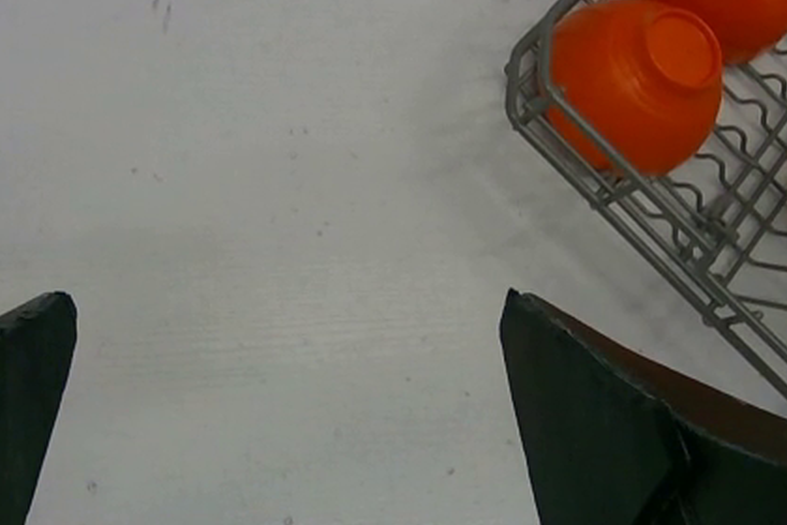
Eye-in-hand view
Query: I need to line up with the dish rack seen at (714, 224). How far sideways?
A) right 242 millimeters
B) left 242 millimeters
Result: A
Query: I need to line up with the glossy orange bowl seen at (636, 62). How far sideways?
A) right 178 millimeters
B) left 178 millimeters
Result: A
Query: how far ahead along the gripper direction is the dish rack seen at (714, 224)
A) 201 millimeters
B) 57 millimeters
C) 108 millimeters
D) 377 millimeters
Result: A
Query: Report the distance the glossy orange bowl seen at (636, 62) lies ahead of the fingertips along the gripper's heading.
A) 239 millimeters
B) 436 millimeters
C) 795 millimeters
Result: A
